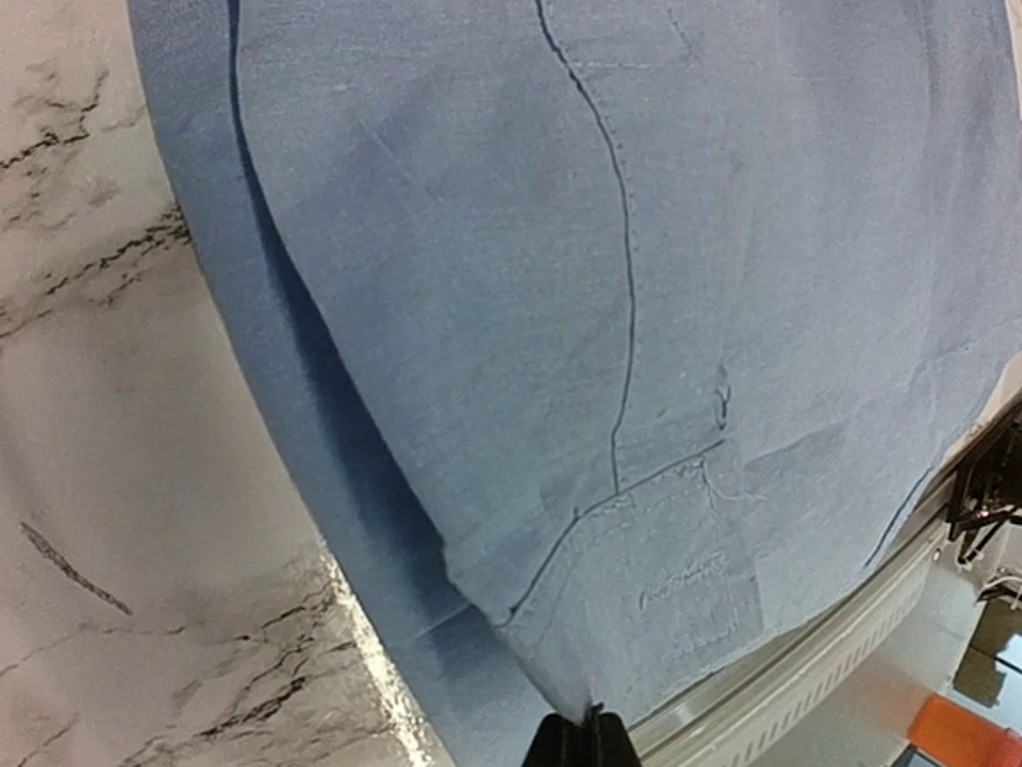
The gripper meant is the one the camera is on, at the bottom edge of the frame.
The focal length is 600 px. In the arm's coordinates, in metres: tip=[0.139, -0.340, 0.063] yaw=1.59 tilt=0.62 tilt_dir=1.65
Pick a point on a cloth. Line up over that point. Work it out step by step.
Cloth: at (656, 273)
Spot straight below the gripper: (449, 589)
Error right in the image ≈ 0.062 m
Error up in the image ≈ 0.065 m
Image right, in the arm's axes = (cos(yaw), sin(yaw)) = (cos(1.59), sin(1.59)) = (-0.019, 1.000)
Image up, in the arm's axes = (-sin(yaw), cos(yaw)) = (-1.000, -0.019)
Move = error right · image right + error up · image up = 0.062 · (-0.019, 1.000) + 0.065 · (-1.000, -0.019) = (-0.066, 0.061) m
New position = tip + move = (0.139, -0.340) + (-0.066, 0.061) = (0.073, -0.279) m
Length of the move = √((-0.066)² + 0.061²) = 0.090 m
Lined up already (within 0.02 m)? 0.090 ≥ 0.02, so no
